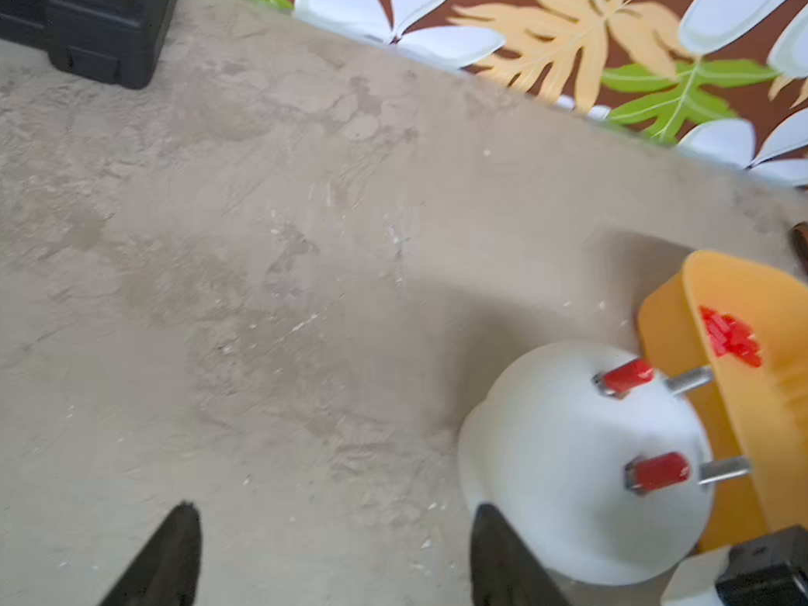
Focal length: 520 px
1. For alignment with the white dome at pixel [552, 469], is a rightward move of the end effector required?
yep
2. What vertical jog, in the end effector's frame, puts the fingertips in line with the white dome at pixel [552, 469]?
11.7 cm down
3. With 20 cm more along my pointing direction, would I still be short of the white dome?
nope
